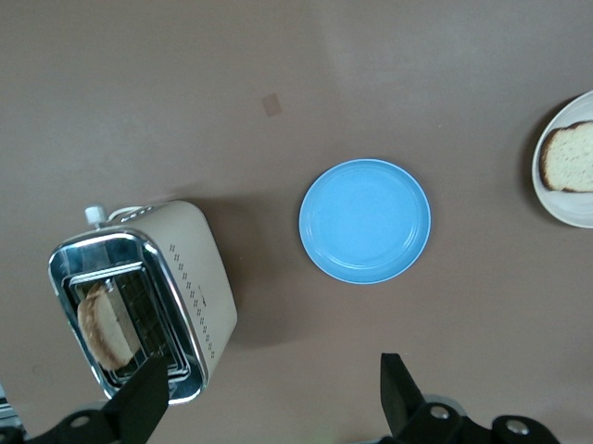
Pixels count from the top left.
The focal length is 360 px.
The distance from the camera to the spot at pixel (2, 207) comes out to 0.61 m.
Between the spot at pixel (82, 412) and the spot at pixel (476, 297), the one lying at greater depth is the spot at pixel (476, 297).
The distance from the camera to the spot at pixel (117, 147) comes out to 0.57 m.
From the lens, the spot at pixel (369, 43) is about 0.50 m away.
The straight-line distance between the spot at pixel (82, 412) and the spot at pixel (2, 207) is 0.68 m.
The spot at pixel (20, 46) appears at a camera distance of 0.54 m.
The spot at pixel (208, 399) appears at a camera distance of 0.69 m.
